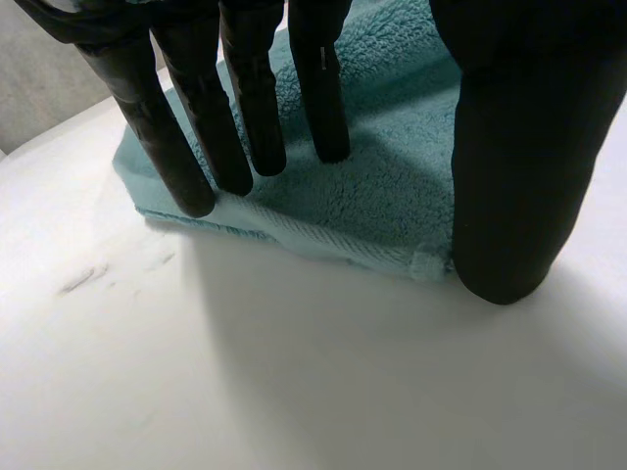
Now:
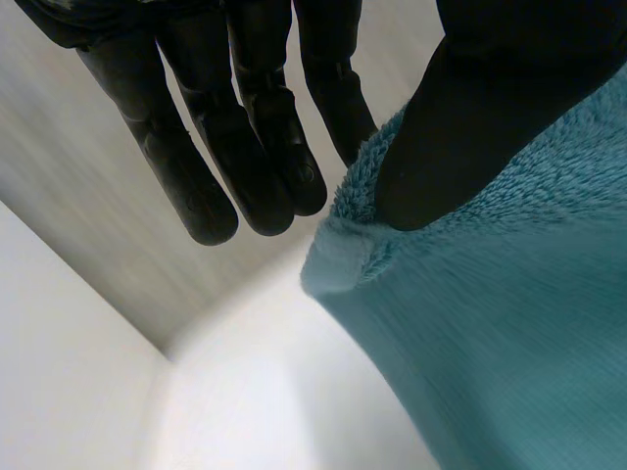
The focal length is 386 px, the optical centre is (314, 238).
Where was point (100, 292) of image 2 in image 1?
out of view
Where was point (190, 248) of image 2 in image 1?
[23, 35]
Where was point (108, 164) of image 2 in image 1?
out of view
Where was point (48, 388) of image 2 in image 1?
out of view
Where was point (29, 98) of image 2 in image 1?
out of view
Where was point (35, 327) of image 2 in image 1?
out of view
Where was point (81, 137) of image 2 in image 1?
out of view
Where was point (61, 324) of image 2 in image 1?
out of view
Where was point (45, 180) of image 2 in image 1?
out of view
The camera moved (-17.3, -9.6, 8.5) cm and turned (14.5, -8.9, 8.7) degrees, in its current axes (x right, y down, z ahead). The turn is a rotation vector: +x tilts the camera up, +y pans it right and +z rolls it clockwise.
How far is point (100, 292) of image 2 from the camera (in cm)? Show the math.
Match in image 1: out of view, so can't triangulate
Depth ≈ 58.0 cm
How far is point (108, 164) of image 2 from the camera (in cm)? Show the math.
Match in image 1: out of view, so can't triangulate
Depth ≈ 53.8 cm
